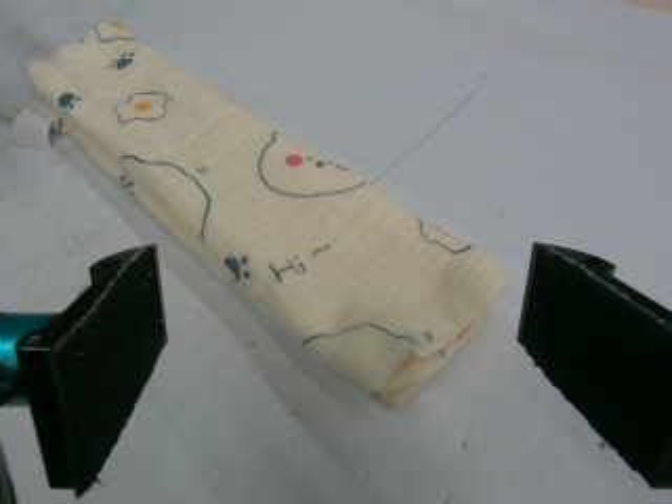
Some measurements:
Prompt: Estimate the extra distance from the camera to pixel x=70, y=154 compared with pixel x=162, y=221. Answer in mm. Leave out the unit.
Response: 45

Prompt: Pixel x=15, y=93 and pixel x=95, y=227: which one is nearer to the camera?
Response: pixel x=95, y=227

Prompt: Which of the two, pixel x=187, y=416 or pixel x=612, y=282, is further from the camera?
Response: pixel x=187, y=416

